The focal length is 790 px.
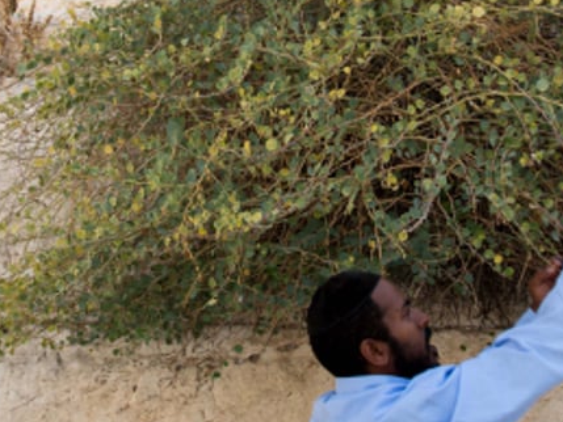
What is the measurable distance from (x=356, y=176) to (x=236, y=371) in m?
0.97

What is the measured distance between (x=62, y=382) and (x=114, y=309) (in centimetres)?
55

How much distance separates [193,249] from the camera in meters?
1.90

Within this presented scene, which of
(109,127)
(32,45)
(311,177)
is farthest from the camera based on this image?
(32,45)

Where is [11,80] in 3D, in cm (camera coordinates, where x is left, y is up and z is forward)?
(94, 46, 270)

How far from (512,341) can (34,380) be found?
1535 mm

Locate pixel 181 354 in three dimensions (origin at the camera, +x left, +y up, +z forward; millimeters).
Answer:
(295, -414, 2388)

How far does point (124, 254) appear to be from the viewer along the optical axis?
1.85m

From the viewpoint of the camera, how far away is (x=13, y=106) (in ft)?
7.93

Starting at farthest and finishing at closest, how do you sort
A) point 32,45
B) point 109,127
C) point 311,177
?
1. point 32,45
2. point 109,127
3. point 311,177

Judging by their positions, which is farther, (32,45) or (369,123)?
(32,45)

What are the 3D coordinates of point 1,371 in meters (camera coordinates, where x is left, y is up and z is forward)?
(0.83, -0.47, 2.42)

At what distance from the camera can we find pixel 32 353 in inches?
95.5

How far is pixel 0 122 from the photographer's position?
257 centimetres

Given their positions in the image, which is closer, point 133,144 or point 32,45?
point 133,144

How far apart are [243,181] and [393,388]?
1.94ft

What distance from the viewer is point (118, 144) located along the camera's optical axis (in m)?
1.92

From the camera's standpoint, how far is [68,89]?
195cm

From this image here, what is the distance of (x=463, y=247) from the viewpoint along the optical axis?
200 cm

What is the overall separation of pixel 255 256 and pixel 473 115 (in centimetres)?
59

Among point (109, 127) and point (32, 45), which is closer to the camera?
point (109, 127)

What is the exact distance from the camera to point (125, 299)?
77.7 inches

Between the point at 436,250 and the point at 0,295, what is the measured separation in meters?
1.17
